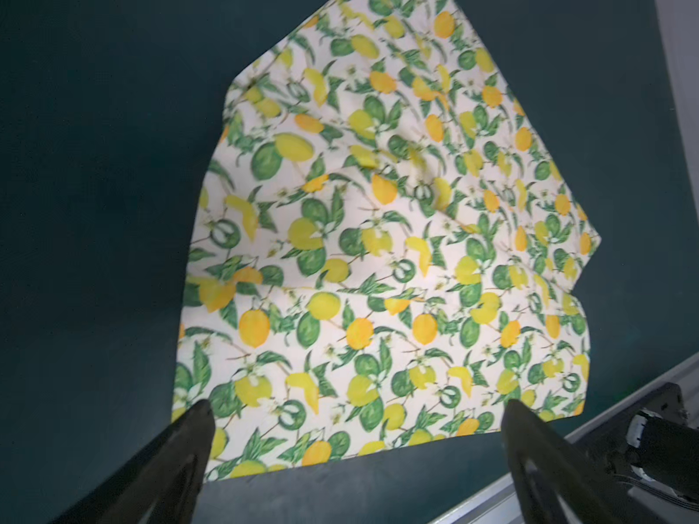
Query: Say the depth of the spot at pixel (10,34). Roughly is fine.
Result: 17 centimetres
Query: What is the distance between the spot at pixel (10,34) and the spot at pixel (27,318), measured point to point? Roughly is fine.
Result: 16 centimetres
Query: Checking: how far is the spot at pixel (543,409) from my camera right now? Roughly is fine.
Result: 27 centimetres
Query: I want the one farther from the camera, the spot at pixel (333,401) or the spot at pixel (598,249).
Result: the spot at pixel (598,249)
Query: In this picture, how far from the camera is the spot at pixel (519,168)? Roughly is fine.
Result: 30 centimetres
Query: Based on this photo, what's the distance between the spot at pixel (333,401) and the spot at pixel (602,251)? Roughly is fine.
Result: 35 centimetres
